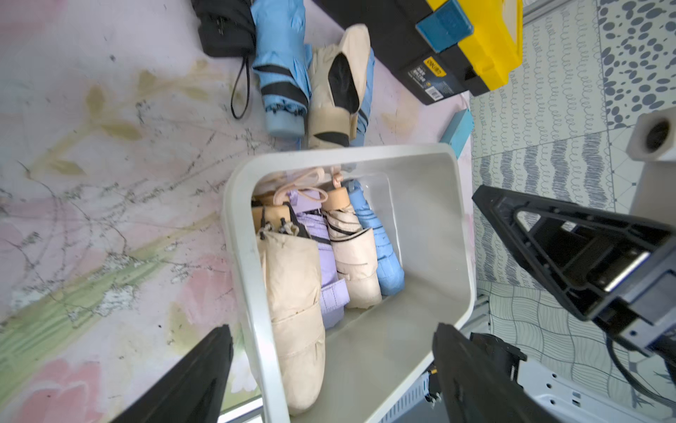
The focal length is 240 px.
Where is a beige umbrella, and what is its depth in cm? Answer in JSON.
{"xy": [293, 293], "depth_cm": 18.7}
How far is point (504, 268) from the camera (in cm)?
68.1
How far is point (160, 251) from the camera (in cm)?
23.3
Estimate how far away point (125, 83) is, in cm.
22.4
